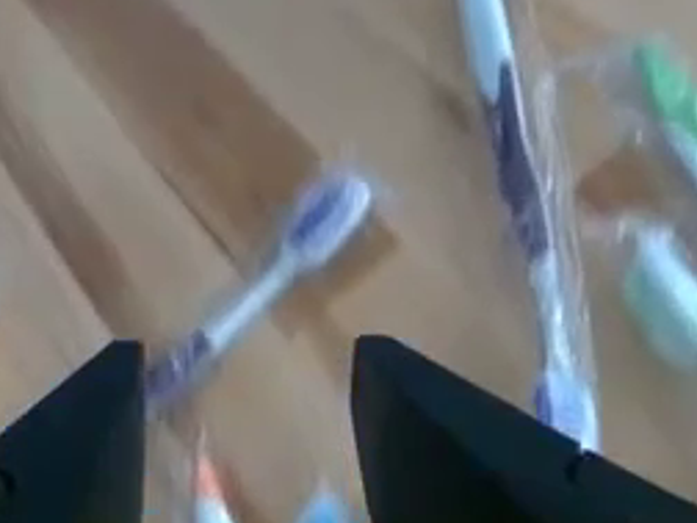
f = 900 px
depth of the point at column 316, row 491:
24.7 centimeters
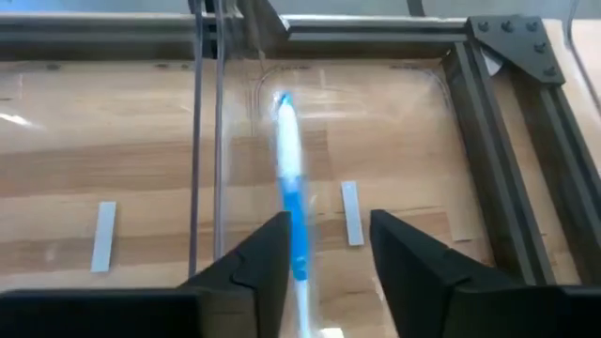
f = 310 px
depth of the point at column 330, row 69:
22.0 centimeters
